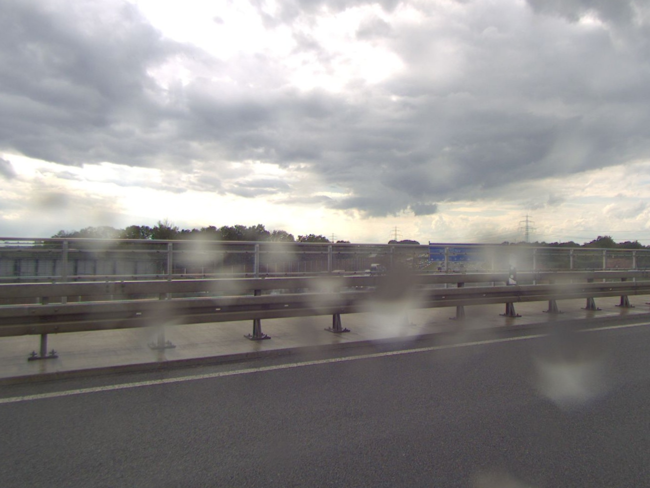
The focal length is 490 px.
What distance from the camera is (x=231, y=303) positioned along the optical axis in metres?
6.62

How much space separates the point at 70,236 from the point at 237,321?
3414mm

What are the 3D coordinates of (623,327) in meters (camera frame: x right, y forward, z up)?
(5.22, 8.60, -1.40)

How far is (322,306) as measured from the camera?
23.9 feet

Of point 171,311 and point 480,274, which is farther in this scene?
point 480,274

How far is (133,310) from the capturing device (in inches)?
234

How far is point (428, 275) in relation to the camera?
8617 mm

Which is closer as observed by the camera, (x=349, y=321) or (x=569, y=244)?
(x=349, y=321)

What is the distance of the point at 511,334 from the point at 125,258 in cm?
3212

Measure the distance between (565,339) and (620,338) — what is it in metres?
1.08

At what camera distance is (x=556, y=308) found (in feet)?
33.3

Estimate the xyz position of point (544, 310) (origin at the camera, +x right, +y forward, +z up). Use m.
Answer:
(4.45, 9.95, -1.29)

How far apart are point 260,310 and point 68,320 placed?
233 cm

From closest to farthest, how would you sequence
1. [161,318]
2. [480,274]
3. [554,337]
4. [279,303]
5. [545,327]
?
[161,318], [279,303], [554,337], [545,327], [480,274]

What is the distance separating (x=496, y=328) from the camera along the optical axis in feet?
27.1

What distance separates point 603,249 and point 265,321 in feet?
45.1

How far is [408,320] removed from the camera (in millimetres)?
8290

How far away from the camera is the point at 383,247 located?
1233 centimetres

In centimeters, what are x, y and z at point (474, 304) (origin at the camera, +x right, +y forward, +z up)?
(324, 1065, -124)

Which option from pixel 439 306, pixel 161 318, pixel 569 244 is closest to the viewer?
pixel 161 318

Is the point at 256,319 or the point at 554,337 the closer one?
the point at 256,319

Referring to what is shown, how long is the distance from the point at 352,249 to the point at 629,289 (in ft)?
21.2

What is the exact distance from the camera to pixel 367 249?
11.9 m
